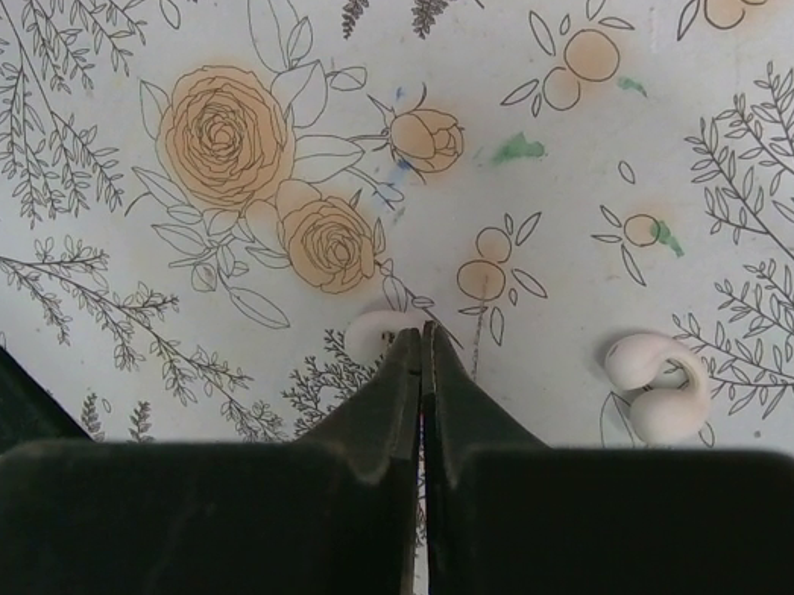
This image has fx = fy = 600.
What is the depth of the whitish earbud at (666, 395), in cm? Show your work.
Actual size ≈ 2.7 cm
Edge pixels: (639, 335), (686, 436)
Size in pixels = sqrt((686 - 639)^2 + (436 - 335)^2) = 111 px
Depth = focal length * actual size / size in pixels = 600 * 2.7 / 111 = 14.6 cm
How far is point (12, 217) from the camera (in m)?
0.186
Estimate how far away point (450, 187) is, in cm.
15.3
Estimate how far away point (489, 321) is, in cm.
16.0
